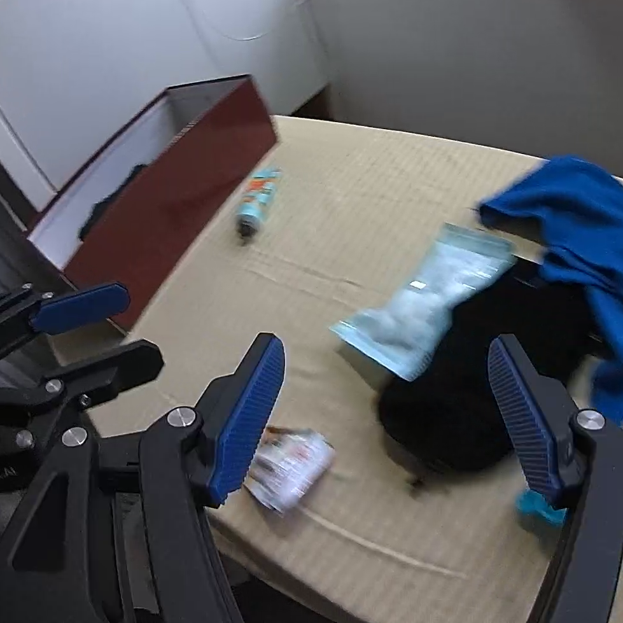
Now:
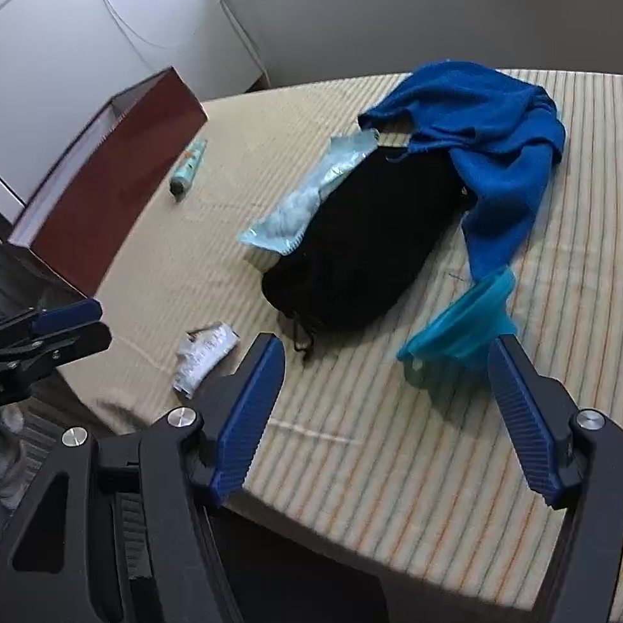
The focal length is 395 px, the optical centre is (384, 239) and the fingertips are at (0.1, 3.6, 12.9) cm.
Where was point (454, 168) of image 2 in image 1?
[589, 308]
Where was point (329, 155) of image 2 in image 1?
[446, 248]
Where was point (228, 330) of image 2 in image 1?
[323, 441]
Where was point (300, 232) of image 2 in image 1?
[423, 352]
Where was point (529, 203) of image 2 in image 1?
out of view
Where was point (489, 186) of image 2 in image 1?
out of view
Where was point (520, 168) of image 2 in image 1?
out of view
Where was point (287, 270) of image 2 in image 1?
[413, 404]
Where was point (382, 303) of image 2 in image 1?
[503, 446]
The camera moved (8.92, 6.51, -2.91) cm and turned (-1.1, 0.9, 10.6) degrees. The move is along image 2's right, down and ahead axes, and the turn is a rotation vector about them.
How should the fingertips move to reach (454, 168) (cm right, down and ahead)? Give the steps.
In image 1: (589, 308)
Lens distortion: too large to triangulate
Estimated depth ≈ 26.1 cm
Right of the camera = (x − centre x) × depth / focal length = (454 − 384) × 26.1 / 395 = 4.6 cm
Down from the camera = (y − centre y) × depth / focal length = (168 − 239) × 26.1 / 395 = -4.7 cm
From the fingertips = (right, down, depth) − fingertips = (4.6, -4.7, 26.1) − (0.1, 3.6, 12.9) = (4.5, -8.3, 13.2) cm
If I closed now, would that point be between the fingertips? no
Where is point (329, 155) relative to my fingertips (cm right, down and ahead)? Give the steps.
In image 1: (446, 248)
Lens distortion: small
Corrected for the turn = (446, 248) rotated by (1.1, -0.9, -10.6) degrees = (440, 229)
Parallax in x = 440 − 329 = 111 px
Pixels from centre = 440 − 384 = 56 px
Depth = (focal length × move right − pixels from centre × move ahead) / parallax = (395 × 8.92 − 56 × (-2.91)) / 111 = (3523.4 − (-162.96)) / 111 = 3686.36 / 111 = 33.2 cm
Right of the camera ≈ -4.7 cm
Down from the camera ≈ -7.2 cm
From the fingertips = (right, down, depth) − fingertips = (-4.7, -7.2, 33.2) − (0.1, 3.6, 12.9) = (-4.8, -10.8, 20.3) cm
If I closed now, would that point be between the fingertips? no
